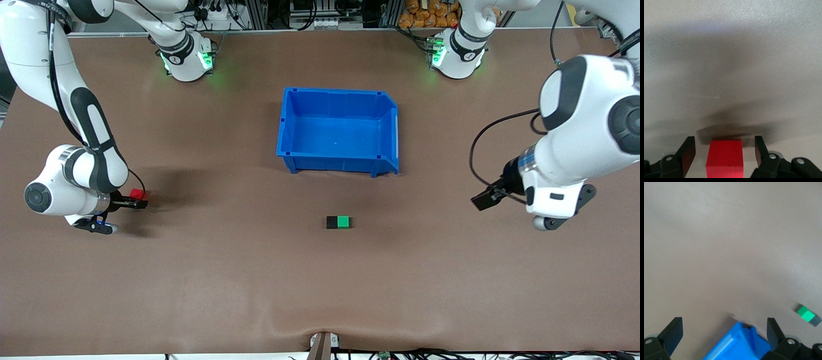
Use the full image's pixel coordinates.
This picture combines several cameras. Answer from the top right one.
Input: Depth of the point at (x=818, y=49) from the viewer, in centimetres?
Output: 12.3
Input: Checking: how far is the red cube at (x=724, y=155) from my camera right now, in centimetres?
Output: 14.1
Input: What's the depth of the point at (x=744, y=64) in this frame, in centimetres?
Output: 12.8
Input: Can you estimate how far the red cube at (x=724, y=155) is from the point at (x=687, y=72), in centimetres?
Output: 8.8
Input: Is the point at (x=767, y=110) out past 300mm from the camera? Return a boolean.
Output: false
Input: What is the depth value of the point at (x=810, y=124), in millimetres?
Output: 151
